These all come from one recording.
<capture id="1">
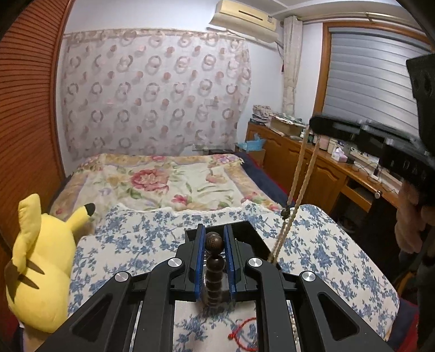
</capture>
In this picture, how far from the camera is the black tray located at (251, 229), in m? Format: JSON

{"estimate_m": 0.32}

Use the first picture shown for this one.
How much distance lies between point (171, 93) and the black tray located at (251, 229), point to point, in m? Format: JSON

{"estimate_m": 1.89}

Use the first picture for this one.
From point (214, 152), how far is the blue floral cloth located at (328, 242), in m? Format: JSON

{"estimate_m": 1.96}

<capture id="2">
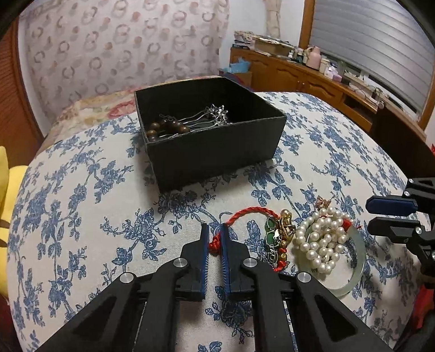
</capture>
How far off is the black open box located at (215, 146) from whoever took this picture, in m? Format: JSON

{"estimate_m": 0.14}

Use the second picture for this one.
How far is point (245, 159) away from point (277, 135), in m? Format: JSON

{"estimate_m": 0.04}

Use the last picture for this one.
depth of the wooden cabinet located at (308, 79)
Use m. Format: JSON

{"estimate_m": 1.15}

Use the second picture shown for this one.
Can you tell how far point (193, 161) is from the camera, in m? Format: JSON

{"estimate_m": 0.14}

